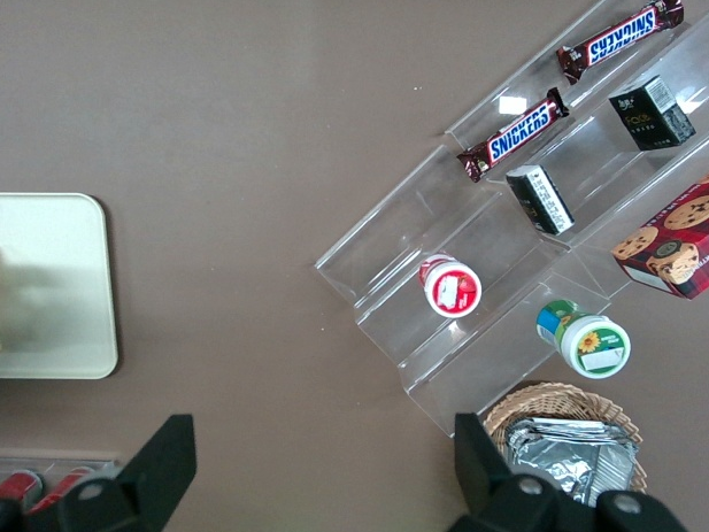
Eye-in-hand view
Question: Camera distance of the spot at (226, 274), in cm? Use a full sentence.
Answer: Seen from the camera, the spot at (226, 274) lies at a depth of 61.4 cm.

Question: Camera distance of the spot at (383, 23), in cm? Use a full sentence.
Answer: Seen from the camera, the spot at (383, 23) lies at a depth of 55.4 cm.

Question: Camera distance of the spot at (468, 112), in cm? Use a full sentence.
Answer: Seen from the camera, the spot at (468, 112) lies at a depth of 57.2 cm.

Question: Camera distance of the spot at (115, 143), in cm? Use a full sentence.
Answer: Seen from the camera, the spot at (115, 143) lies at a depth of 58.4 cm.

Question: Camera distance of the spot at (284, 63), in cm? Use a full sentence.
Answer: Seen from the camera, the spot at (284, 63) lies at a depth of 56.3 cm.

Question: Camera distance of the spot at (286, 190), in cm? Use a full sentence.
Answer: Seen from the camera, the spot at (286, 190) lies at a depth of 59.2 cm.

